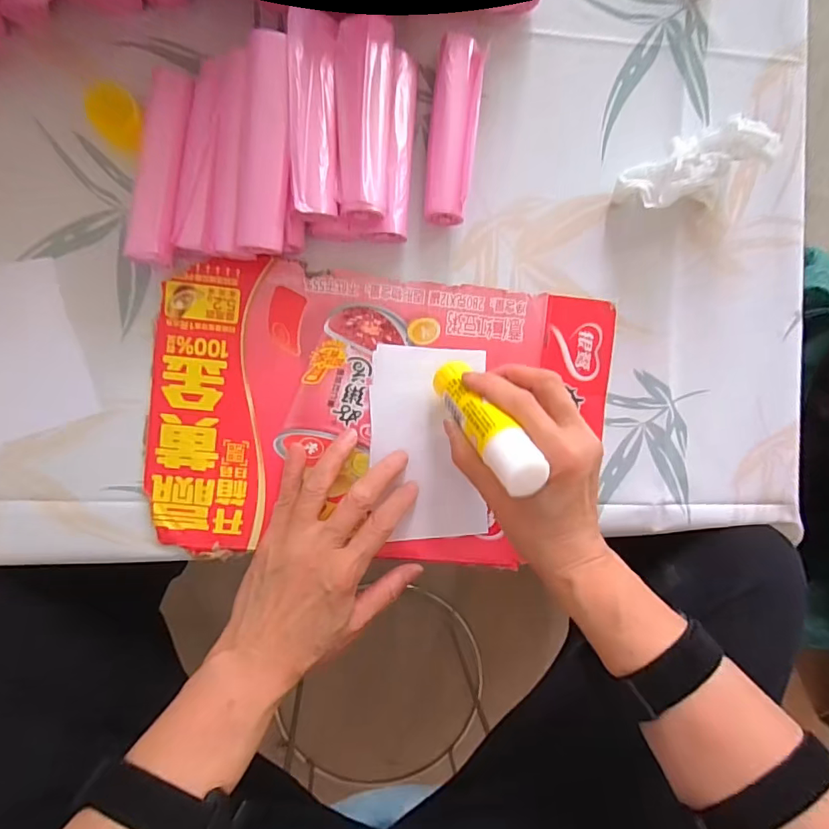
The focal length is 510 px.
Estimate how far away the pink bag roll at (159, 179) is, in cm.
33.3
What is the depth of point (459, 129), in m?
0.342
